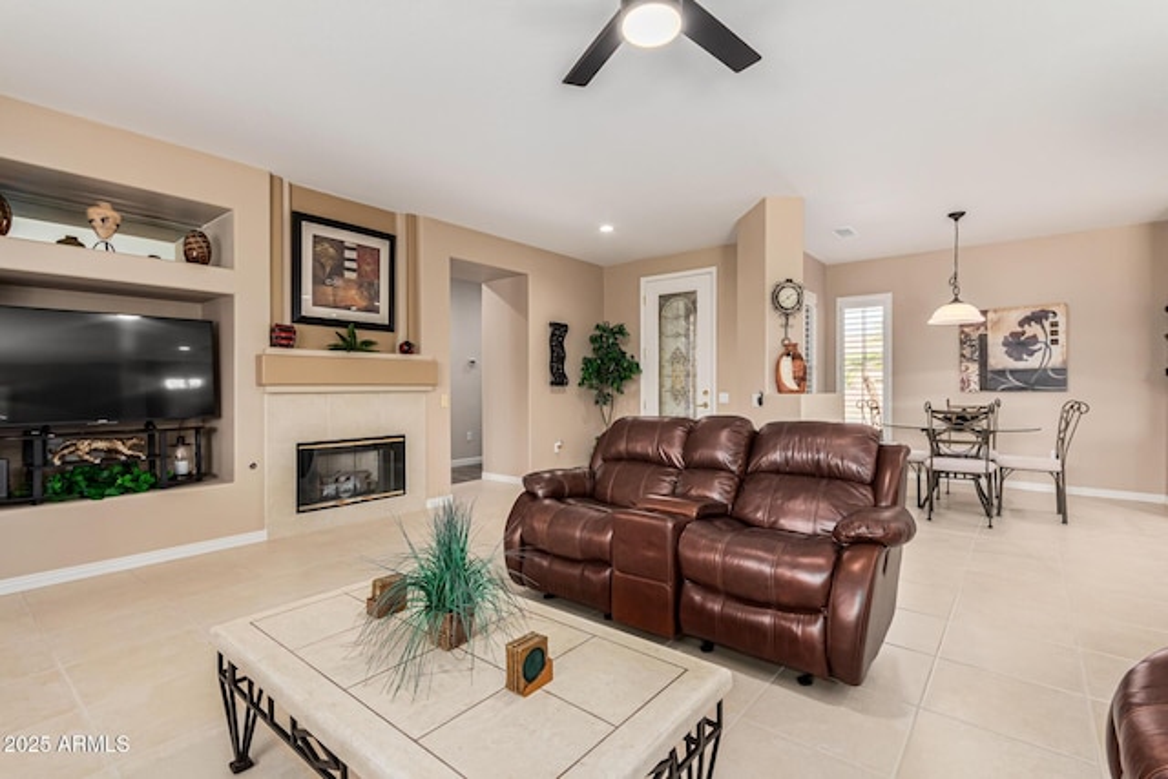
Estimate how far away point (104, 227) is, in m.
3.734
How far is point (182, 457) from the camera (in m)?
4.188
